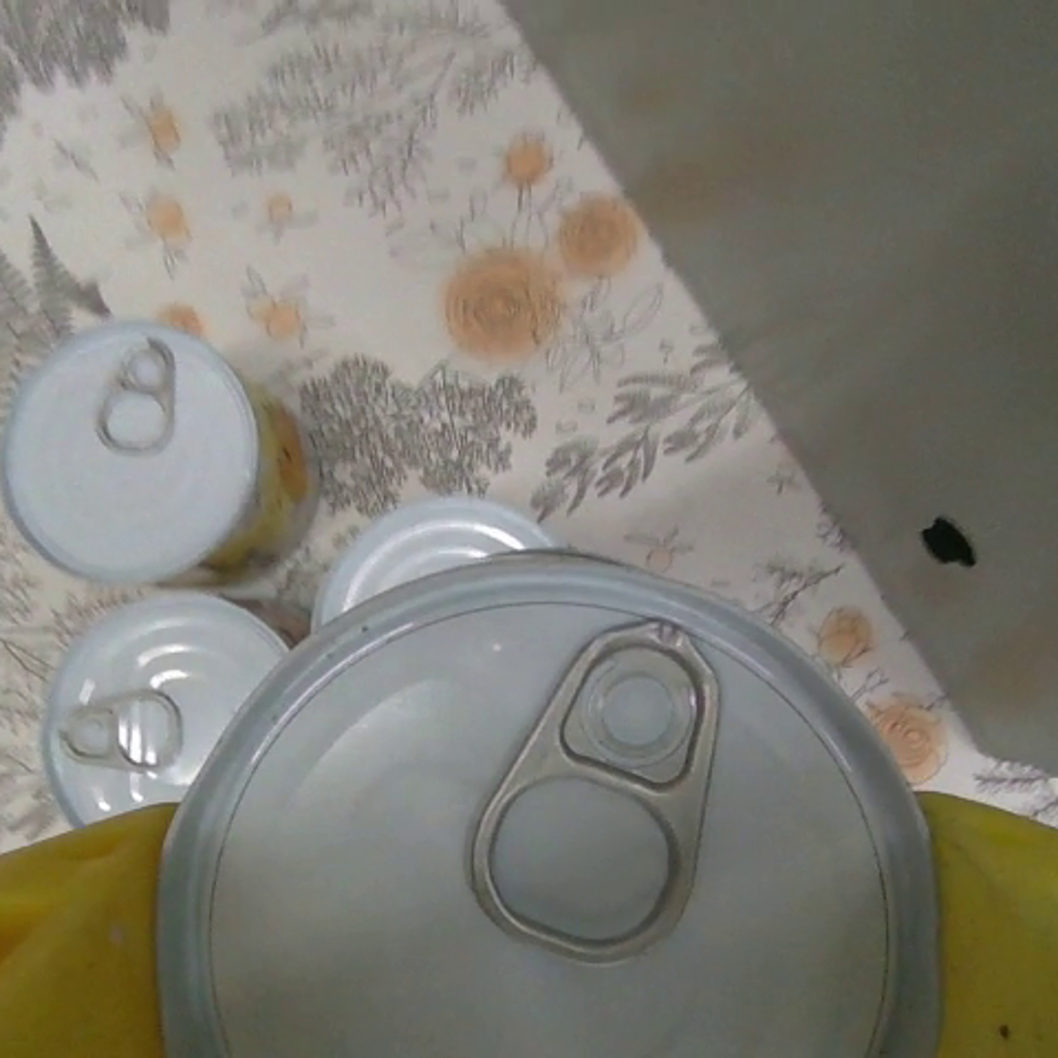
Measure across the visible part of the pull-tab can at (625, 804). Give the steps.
Physical span ≈ 7.0 cm
Opposite edges: (184, 804), (913, 804)
Apparent span = 913 − 184 = 729 px
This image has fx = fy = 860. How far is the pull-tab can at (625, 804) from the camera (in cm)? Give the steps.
Depth = focal length × physical span / apparent span = 860 × 7.0 / 729 = 8.3 cm
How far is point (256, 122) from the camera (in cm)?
31.3
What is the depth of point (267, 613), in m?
0.282
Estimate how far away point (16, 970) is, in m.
0.063
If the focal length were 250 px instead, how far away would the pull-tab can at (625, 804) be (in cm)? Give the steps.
Depth = focal length × physical span / apparent span = 250 × 7.0 / 729 = 2.4 cm
